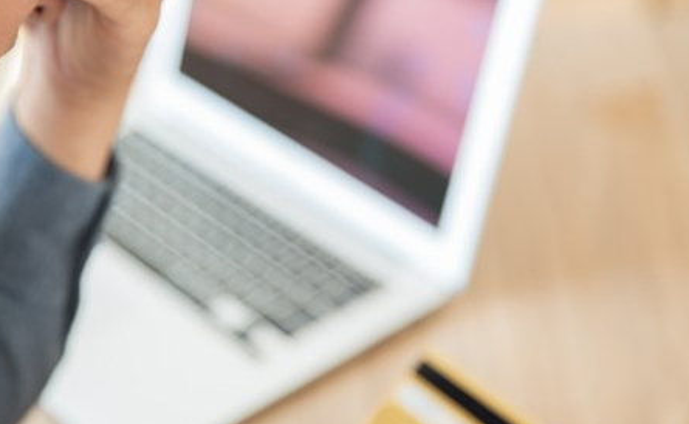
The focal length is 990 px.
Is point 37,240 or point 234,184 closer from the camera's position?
point 37,240

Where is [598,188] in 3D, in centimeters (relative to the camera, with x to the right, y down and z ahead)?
(24, -2, 93)

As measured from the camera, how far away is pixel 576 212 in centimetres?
90

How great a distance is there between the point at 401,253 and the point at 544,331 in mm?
132

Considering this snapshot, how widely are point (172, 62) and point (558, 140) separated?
0.38m

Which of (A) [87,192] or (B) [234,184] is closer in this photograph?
(A) [87,192]

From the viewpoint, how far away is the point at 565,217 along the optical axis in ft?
2.95

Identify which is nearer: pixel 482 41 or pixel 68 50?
pixel 68 50

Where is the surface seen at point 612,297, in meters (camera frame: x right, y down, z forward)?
(0.22, 0.07, 0.82)

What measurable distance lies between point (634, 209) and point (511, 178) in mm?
114

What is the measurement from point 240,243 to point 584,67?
0.46m

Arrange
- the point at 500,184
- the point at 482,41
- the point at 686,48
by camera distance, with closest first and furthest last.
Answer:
1. the point at 482,41
2. the point at 500,184
3. the point at 686,48

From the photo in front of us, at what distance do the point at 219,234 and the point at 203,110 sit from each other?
0.16 m

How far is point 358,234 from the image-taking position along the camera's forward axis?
2.79ft

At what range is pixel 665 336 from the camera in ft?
2.59

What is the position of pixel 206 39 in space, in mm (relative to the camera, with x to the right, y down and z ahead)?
(-129, -162, 925)

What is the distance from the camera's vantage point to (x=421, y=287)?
2.65ft

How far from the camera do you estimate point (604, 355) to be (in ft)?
2.53

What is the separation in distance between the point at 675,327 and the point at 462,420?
0.80ft

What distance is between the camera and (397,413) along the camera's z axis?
674 millimetres

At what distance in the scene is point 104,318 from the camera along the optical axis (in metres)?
0.76

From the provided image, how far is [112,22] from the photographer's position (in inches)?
22.5

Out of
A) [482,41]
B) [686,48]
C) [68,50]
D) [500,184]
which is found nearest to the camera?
[68,50]
